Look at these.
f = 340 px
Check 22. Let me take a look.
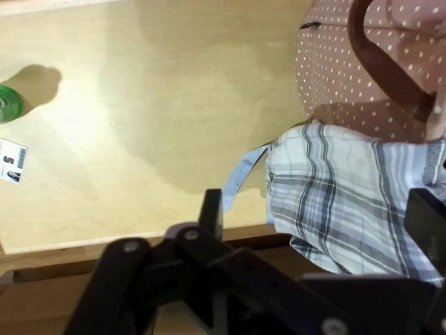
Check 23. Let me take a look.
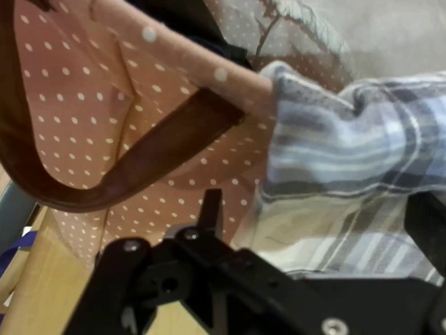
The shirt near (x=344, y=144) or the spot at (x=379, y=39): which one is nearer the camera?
The shirt near (x=344, y=144).
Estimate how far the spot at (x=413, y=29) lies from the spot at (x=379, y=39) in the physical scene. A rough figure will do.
Approximately 4 cm.
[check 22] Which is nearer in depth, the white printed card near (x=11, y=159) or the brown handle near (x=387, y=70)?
The brown handle.
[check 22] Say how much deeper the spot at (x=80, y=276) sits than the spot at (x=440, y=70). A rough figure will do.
Approximately 91 cm.
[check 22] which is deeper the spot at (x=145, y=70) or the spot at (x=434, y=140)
The spot at (x=145, y=70).
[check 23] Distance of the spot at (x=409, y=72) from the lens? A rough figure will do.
Approximately 32 cm.
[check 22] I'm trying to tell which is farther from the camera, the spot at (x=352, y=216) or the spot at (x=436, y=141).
The spot at (x=352, y=216).
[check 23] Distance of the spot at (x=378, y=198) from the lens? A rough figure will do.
Approximately 13 cm.
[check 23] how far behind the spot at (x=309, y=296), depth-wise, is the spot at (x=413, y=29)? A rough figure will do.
Approximately 24 cm.
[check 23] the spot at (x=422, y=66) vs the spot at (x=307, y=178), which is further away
The spot at (x=422, y=66).
